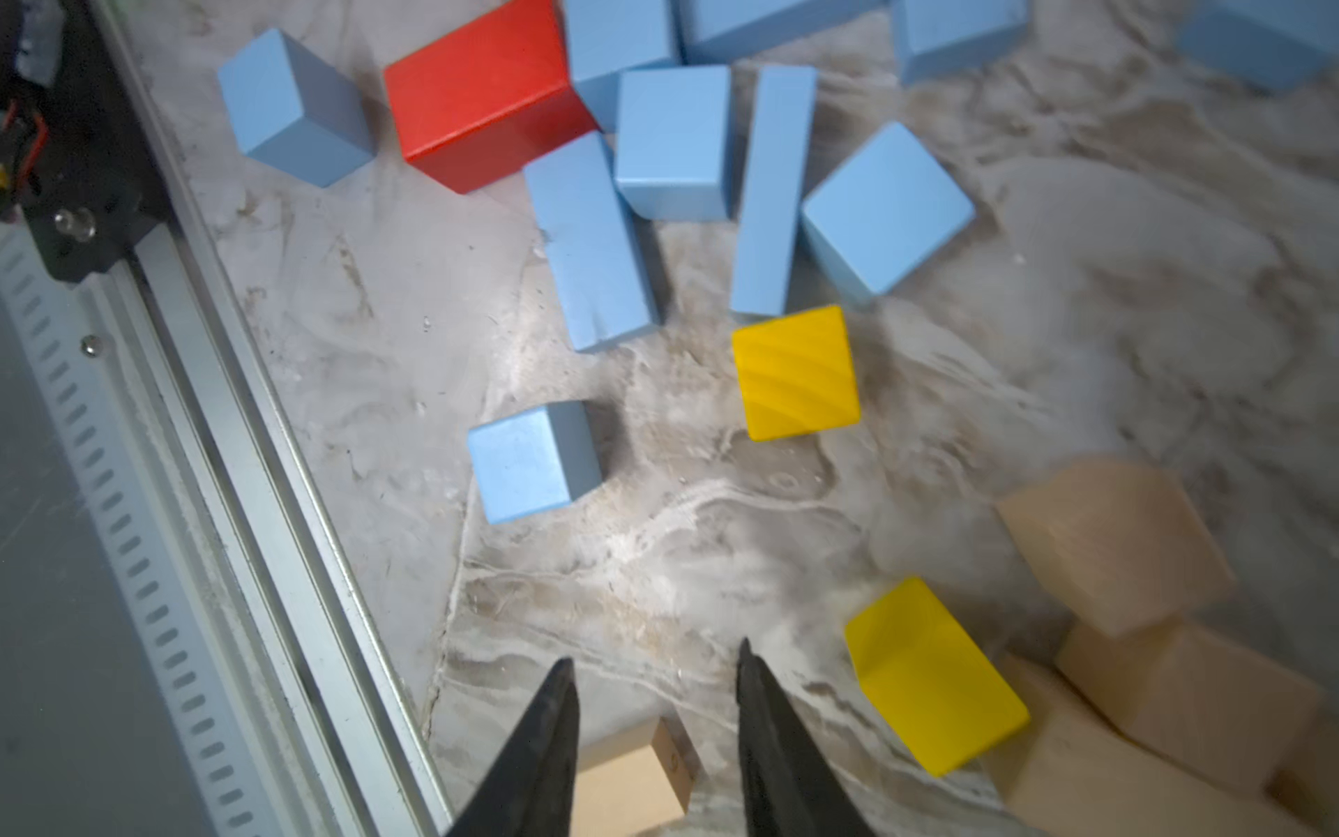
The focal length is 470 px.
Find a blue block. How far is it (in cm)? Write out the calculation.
Pixel: (295, 106)
Edges: (261, 161), (330, 66)
Apparent size = √((330 - 261)² + (161 - 66)²) = 117 px
Physical size ≈ 4.1 cm
Depth = focal length · physical size / apparent size = 470 · 4.1 / 117 = 16.5 cm
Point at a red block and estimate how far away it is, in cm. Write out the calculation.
Pixel: (485, 106)
Edges: (402, 145), (565, 58)
Apparent size = √((565 - 402)² + (145 - 58)²) = 185 px
Physical size ≈ 5.8 cm
Depth = focal length · physical size / apparent size = 470 · 5.8 / 185 = 14.7 cm
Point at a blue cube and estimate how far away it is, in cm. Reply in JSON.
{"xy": [532, 455], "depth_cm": 14.4}
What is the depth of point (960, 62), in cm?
13.4
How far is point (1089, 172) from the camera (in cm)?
13.3
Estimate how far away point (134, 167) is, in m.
0.203
